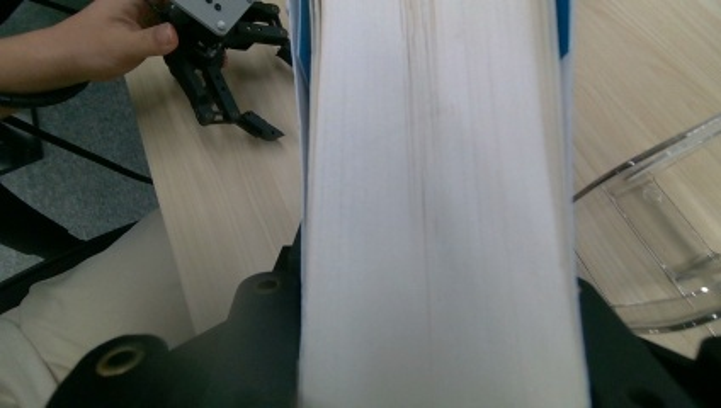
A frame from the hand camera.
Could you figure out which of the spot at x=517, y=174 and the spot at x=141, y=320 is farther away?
spot at x=141, y=320
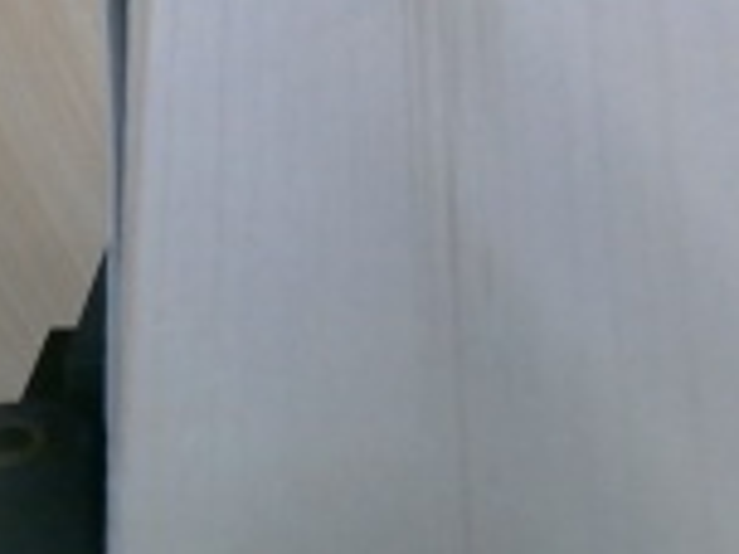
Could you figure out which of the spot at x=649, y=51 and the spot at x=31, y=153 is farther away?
spot at x=31, y=153
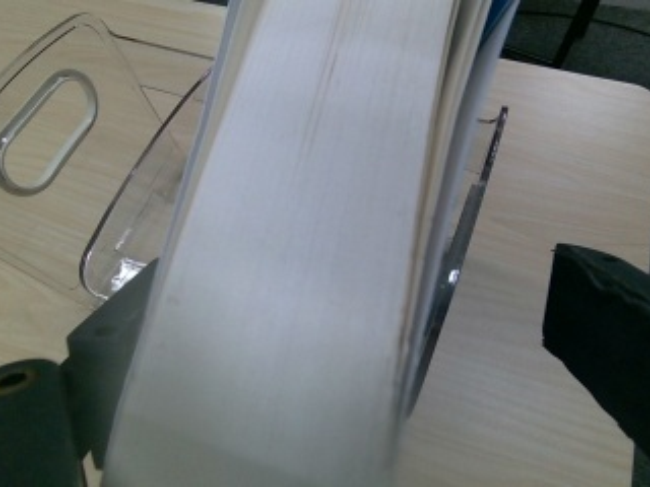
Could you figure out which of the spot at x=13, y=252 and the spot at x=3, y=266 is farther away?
spot at x=3, y=266
